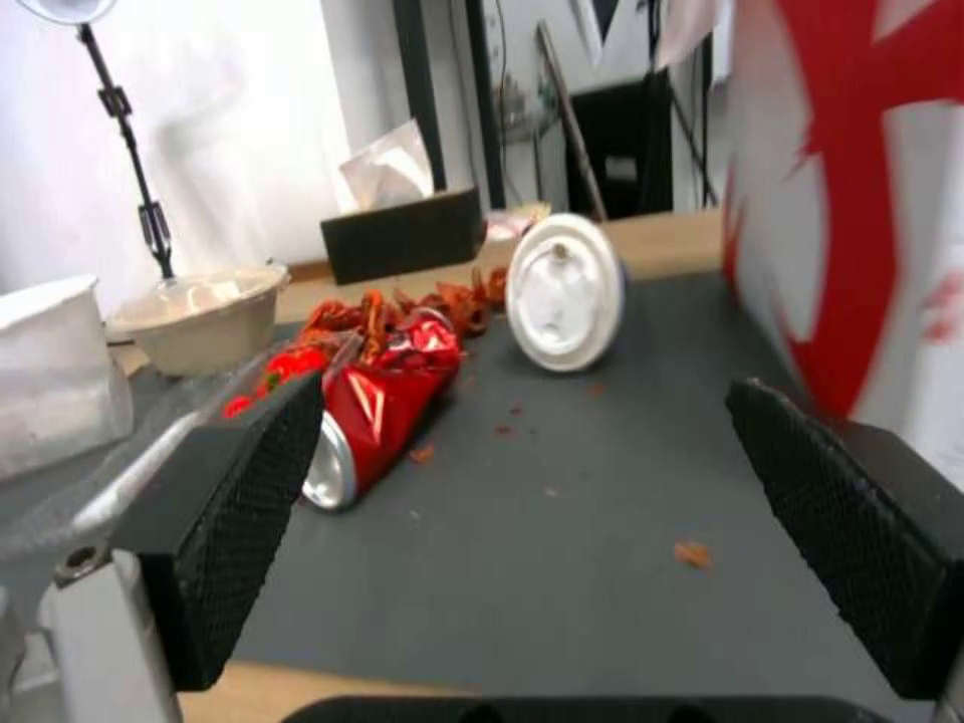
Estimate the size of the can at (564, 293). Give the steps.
Actual size: about 9.0 cm
Opposite edges: (506, 293), (624, 293)
Apparent size = 624 - 506 = 118 px
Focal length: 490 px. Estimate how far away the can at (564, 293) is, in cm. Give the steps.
Distance from the camera = focal length * actual size / apparent size = 490 * 9.0 / 118 = 37.4 cm
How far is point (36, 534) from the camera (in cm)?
34.1
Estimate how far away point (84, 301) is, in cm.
57.5
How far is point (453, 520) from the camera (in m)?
0.278
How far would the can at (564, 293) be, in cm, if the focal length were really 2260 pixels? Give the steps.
Distance from the camera = focal length * actual size / apparent size = 2260 * 9.0 / 118 = 172.4 cm
